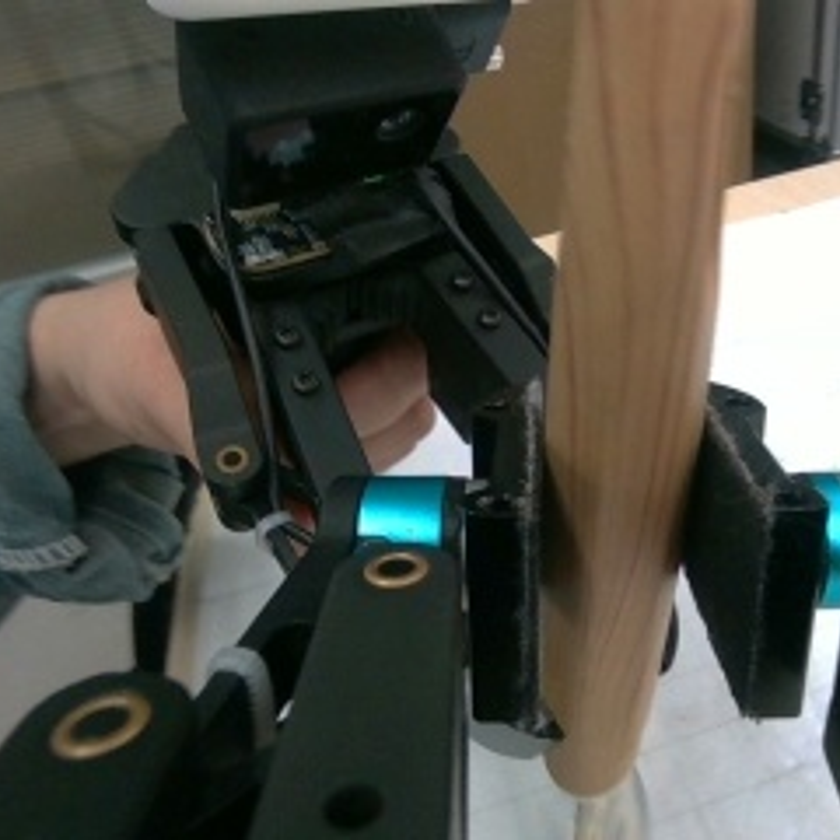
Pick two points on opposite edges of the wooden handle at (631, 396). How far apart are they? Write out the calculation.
True size ≈ 1.7 cm
Edge pixels: (547, 390), (700, 401)
Size in the image = √((700 - 547)² + (401 - 390)²) = 153 px
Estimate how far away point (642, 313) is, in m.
0.08
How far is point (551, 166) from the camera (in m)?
1.79
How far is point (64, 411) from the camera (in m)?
0.22
